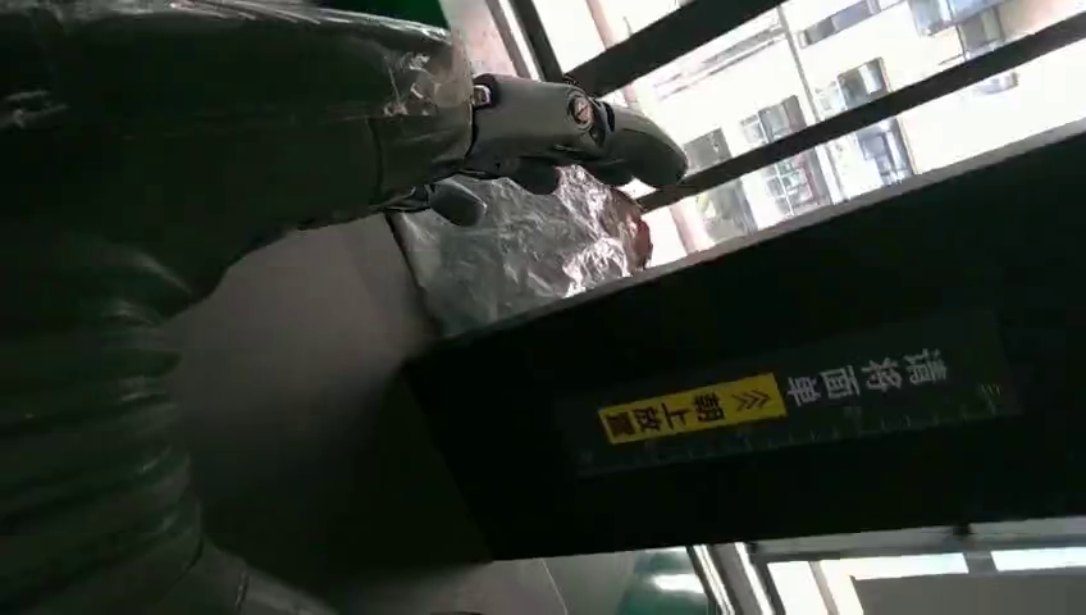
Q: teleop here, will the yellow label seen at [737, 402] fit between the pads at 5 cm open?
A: yes
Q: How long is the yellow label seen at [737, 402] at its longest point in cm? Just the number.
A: 8.4
